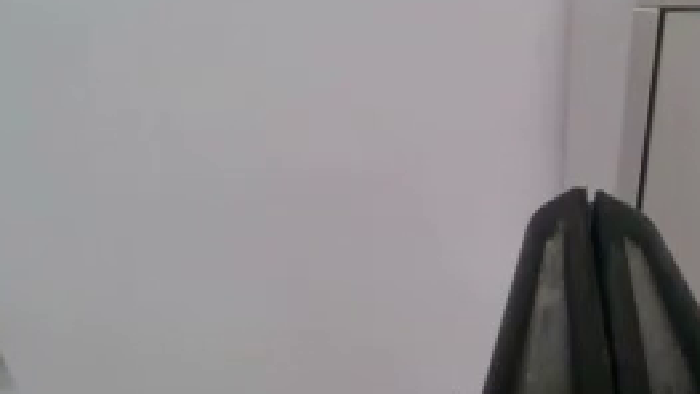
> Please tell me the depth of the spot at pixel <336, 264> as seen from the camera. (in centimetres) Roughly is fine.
Approximately 72 centimetres.
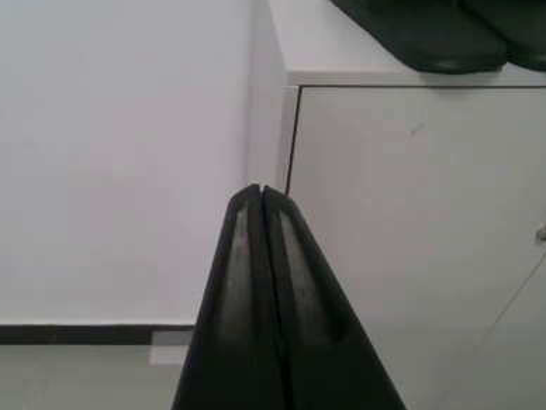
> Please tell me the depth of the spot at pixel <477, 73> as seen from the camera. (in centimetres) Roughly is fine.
Approximately 29 centimetres.
